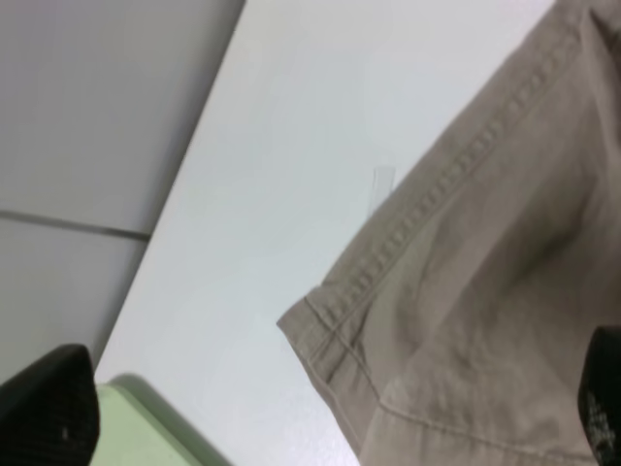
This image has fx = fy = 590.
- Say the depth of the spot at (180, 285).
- Roughly 0.352 metres
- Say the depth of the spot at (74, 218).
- Roughly 0.331 metres
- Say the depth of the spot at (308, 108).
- Roughly 0.308 metres
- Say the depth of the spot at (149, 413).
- Roughly 0.354 metres
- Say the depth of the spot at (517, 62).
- Roughly 0.247 metres
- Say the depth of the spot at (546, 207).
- Roughly 0.237 metres
